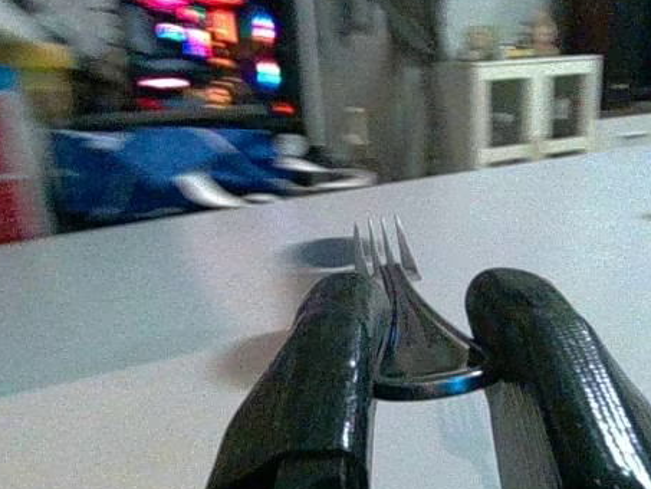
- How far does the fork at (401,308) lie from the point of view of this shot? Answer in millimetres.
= 115
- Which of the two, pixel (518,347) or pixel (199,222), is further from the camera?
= pixel (199,222)
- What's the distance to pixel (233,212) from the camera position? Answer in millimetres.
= 933
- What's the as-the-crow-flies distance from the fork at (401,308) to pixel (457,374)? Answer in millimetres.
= 27
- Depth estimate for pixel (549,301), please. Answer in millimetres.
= 80
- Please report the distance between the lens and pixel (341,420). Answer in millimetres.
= 63
